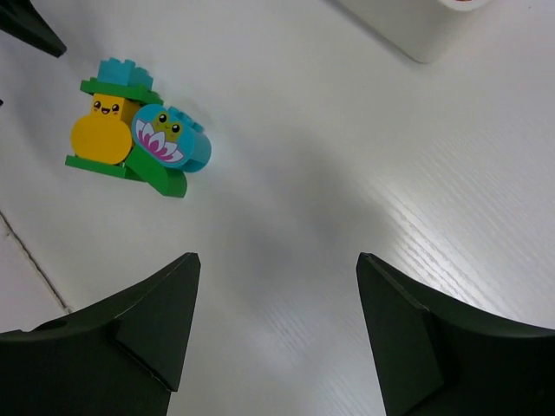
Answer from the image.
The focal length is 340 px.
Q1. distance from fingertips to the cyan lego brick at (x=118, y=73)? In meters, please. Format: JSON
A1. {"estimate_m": 0.240}

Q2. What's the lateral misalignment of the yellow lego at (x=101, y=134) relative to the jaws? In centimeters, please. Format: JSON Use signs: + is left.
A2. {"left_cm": 15.1}

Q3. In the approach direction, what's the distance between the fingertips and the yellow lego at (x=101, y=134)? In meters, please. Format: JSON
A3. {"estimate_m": 0.159}

